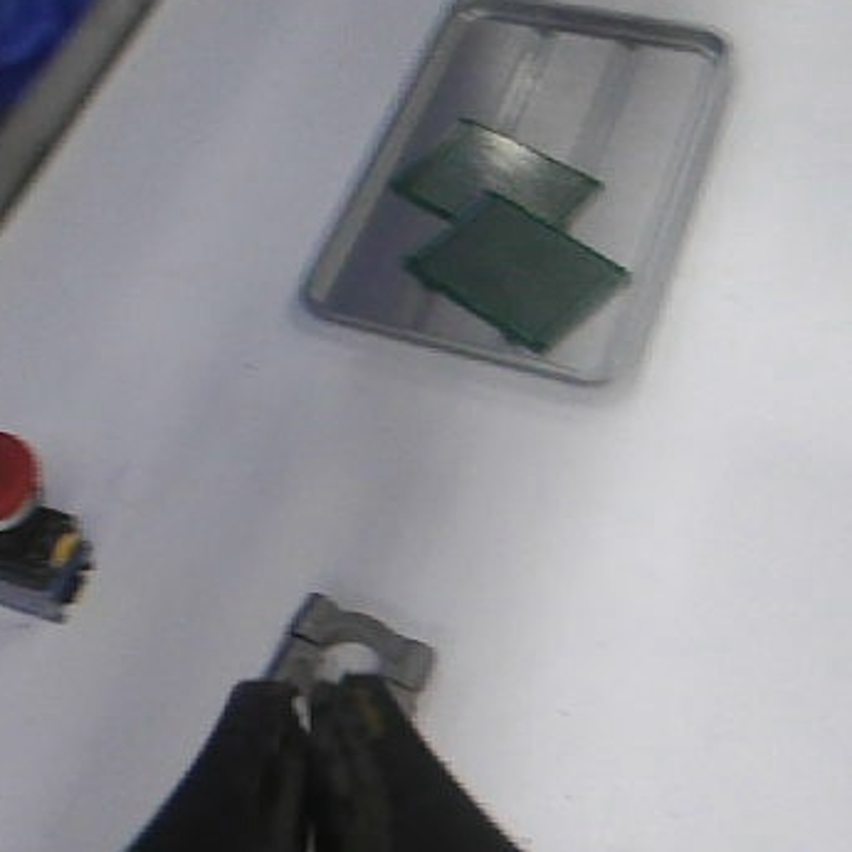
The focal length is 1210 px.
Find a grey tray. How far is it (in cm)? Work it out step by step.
Location: (608, 92)
Endpoints: (384, 137), (686, 221)
Size in the image = √((686 − 384)² + (221 − 137)²) = 313 px
Real size ≈ 15.2 cm
Depth = focal length × real size ÷ size in the image = 1210 × 15.2 ÷ 313 = 58.8 cm
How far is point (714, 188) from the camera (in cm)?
56.4
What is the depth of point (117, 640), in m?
0.457
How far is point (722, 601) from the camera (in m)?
0.441
